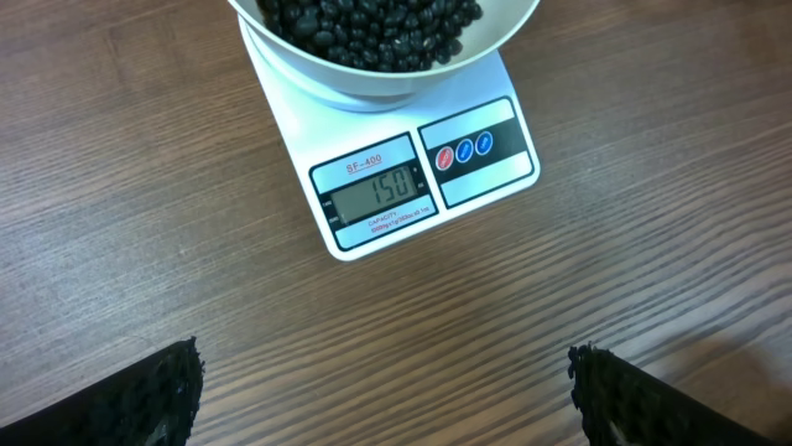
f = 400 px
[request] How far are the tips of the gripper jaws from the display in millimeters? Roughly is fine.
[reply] around 166mm
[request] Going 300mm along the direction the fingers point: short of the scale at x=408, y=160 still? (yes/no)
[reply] no
